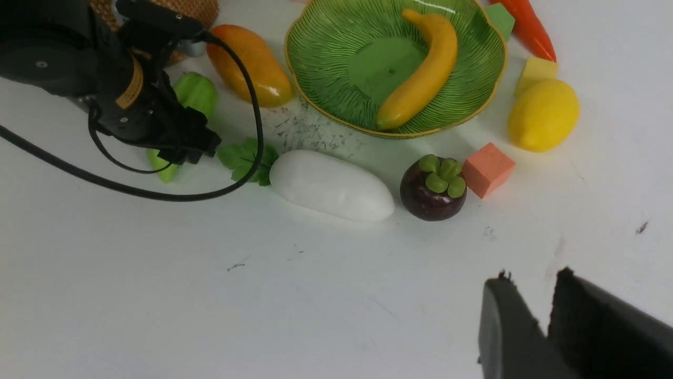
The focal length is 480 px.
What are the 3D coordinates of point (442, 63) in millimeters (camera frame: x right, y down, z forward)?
(106, -148, 526)

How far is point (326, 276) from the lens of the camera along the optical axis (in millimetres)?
456

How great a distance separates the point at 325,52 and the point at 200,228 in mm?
264

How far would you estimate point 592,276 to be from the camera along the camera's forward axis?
45.4cm

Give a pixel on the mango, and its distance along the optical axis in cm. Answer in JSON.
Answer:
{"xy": [252, 62], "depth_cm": 53.1}

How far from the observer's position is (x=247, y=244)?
47.3 cm

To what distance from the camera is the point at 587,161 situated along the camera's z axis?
1.694ft

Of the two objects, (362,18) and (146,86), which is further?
(362,18)

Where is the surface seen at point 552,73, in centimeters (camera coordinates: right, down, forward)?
(22.8, -13.8, 53.2)

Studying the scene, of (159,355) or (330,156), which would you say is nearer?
(159,355)

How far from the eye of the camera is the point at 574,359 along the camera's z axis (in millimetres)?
99

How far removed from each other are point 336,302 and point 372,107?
0.232 metres

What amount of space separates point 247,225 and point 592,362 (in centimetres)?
41.9

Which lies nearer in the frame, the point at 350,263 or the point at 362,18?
the point at 350,263

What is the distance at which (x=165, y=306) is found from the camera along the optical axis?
0.444 m

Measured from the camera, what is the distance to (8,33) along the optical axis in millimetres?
267

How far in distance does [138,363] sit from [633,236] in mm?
480

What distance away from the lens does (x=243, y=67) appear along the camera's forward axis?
19.61 inches
